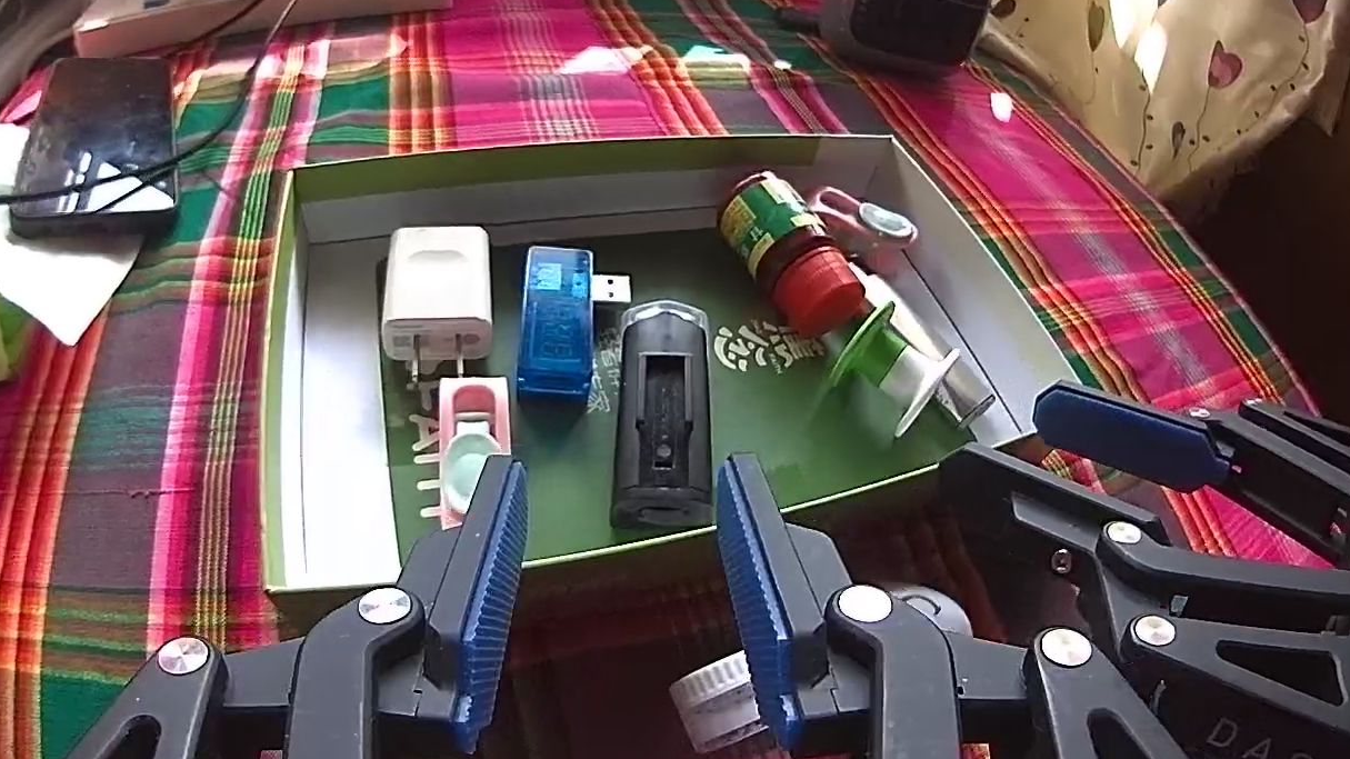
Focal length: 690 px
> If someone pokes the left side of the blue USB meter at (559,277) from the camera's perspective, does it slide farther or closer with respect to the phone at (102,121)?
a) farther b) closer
a) farther
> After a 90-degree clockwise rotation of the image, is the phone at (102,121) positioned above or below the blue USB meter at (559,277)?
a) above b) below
a) above
